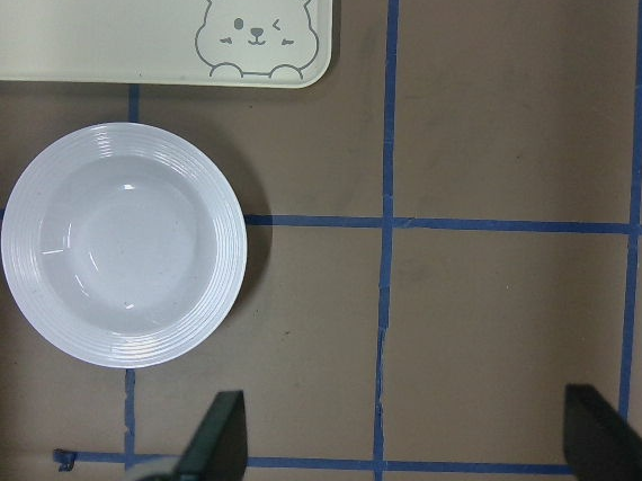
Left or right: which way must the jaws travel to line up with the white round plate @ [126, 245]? left
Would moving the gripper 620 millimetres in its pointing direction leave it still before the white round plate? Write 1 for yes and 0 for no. 0
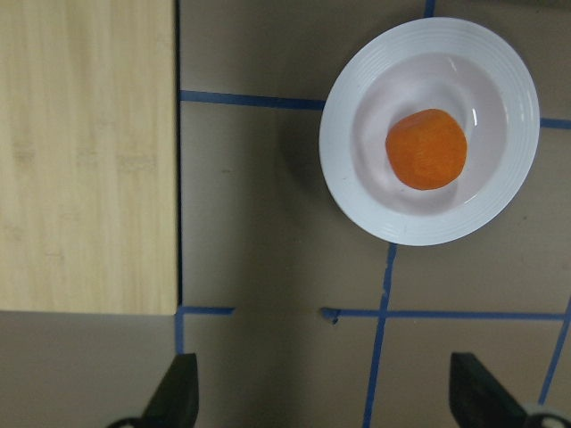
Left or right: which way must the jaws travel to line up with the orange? right
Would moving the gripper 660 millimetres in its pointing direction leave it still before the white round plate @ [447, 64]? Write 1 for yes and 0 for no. 0
